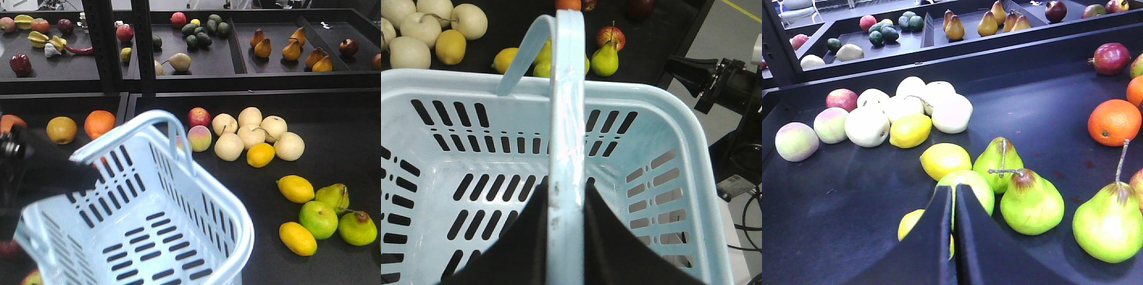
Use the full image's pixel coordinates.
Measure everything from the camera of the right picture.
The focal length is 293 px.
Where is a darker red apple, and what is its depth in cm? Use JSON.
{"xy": [1111, 57], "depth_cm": 68.7}
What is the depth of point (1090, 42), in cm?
80.0
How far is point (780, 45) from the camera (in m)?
0.772
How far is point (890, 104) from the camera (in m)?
0.624
